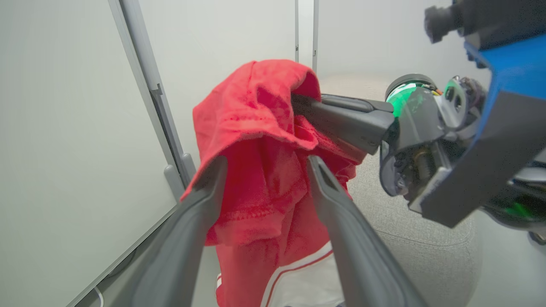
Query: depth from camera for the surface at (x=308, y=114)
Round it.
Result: 16 centimeters
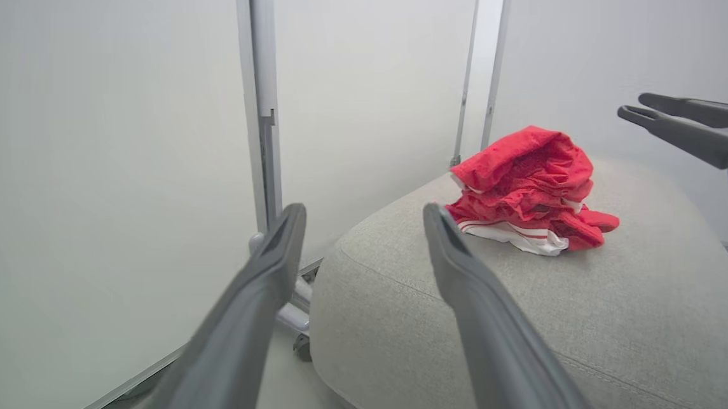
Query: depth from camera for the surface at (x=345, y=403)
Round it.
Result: 50 centimeters
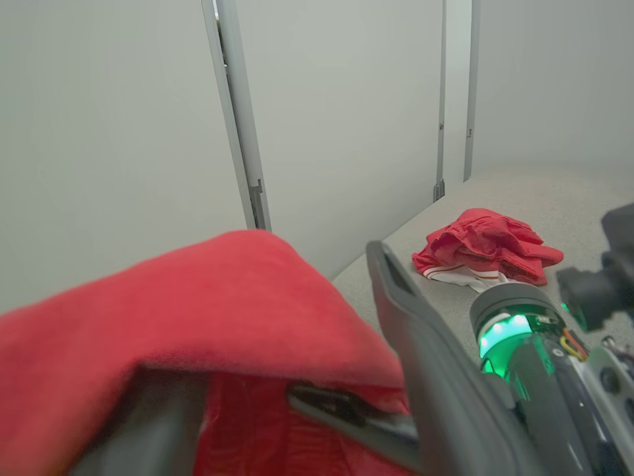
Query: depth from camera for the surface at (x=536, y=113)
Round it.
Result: 114 centimeters
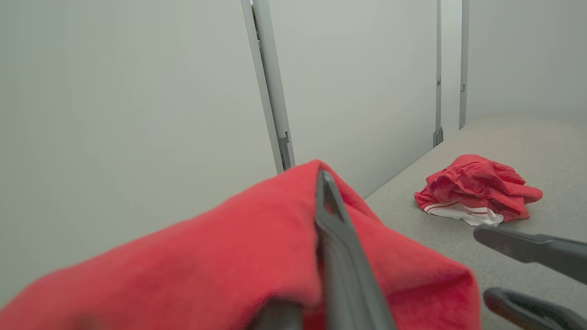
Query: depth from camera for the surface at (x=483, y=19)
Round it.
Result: 112 centimeters
